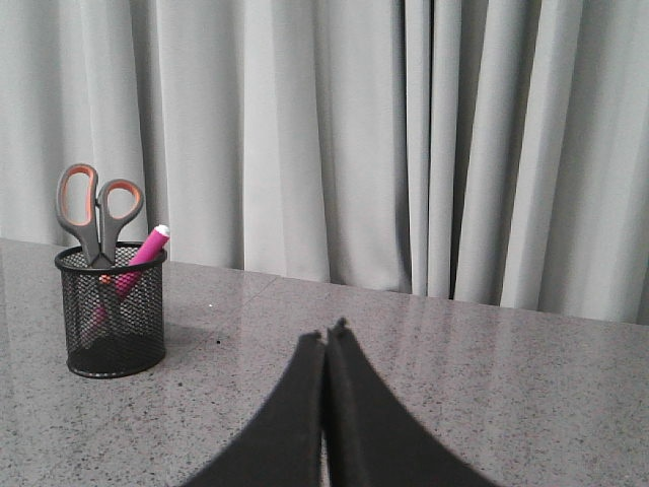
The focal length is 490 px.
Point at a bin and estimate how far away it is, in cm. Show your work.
Position in the image: (110, 316)
Edge pixels: (111, 268), (122, 376)
Span in the image = sqrt((122 - 111)^2 + (376 - 268)^2) = 109 px
True span ≈ 9.5 cm
Depth = focal length * true span / span in the image = 490 * 9.5 / 109 = 42.7 cm
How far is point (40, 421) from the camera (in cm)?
35.8
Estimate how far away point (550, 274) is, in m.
0.652
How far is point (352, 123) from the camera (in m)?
0.679
